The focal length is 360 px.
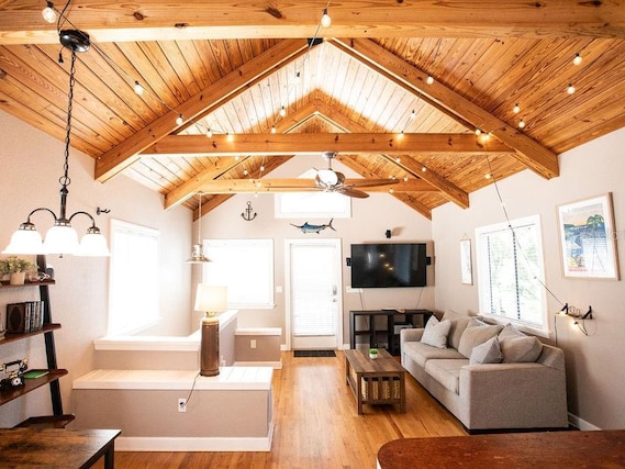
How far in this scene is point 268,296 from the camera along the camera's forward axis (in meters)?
6.92

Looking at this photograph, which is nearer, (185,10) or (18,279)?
(185,10)

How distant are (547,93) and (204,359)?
3.89 meters

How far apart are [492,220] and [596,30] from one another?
11.0 ft

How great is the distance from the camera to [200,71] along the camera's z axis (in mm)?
3248

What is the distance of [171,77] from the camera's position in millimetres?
3128

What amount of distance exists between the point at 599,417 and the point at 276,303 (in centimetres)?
485

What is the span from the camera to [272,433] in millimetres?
3490

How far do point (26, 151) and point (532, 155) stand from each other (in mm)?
4572

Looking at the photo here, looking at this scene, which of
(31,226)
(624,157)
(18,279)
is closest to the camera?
(31,226)

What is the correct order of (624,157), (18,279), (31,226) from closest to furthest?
(31,226) < (18,279) < (624,157)

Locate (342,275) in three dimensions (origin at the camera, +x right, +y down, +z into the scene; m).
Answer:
(0.56, 0.79, 6.98)

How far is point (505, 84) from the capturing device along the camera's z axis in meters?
3.31

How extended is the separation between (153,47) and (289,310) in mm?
5138

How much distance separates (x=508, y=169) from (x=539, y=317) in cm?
183

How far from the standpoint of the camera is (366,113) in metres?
5.05

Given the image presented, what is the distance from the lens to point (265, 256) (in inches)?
275

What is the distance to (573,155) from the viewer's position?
3.65 meters

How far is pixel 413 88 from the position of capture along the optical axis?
3.82 meters

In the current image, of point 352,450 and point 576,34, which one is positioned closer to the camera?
point 576,34

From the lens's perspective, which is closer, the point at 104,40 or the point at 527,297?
the point at 104,40

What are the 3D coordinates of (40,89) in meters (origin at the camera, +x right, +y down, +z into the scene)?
(-1.94, -1.03, 2.49)

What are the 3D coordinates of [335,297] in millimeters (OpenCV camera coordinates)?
(438, 1214, 6989)
